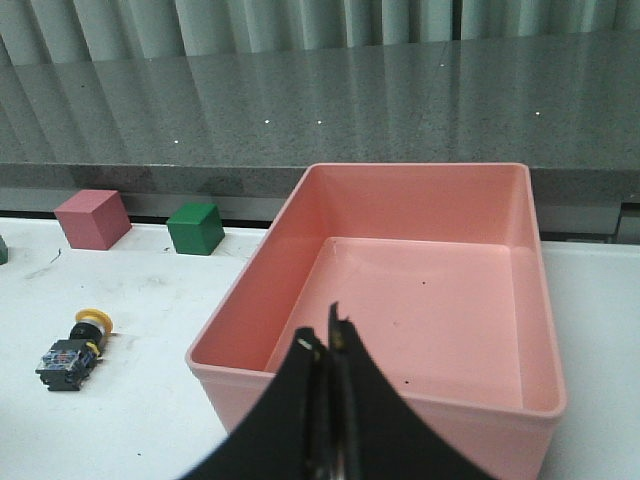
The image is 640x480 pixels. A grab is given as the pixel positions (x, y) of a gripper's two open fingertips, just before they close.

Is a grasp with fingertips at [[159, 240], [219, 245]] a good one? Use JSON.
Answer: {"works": true}

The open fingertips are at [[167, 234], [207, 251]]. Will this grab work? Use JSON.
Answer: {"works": true}

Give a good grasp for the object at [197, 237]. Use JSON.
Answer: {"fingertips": [[165, 236], [221, 240]]}

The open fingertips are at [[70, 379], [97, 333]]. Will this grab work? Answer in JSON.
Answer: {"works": false, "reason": "too_narrow"}

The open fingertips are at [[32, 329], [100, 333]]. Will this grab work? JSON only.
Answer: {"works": false, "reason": "finger_hits_object"}

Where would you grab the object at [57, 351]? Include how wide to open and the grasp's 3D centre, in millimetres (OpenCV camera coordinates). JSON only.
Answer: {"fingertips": [[57, 337], [127, 343]], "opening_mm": 84, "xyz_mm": [-232, 115, 511]}

